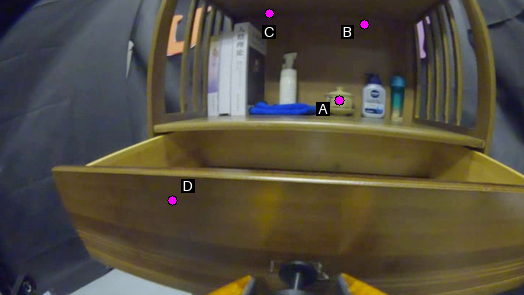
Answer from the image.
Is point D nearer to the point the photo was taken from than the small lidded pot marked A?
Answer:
yes
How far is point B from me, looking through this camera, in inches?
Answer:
21.2 inches or so.
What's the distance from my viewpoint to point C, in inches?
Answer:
Roughly 23.5 inches from the viewpoint.
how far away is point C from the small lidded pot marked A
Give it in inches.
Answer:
About 15.2 inches, straight-line.
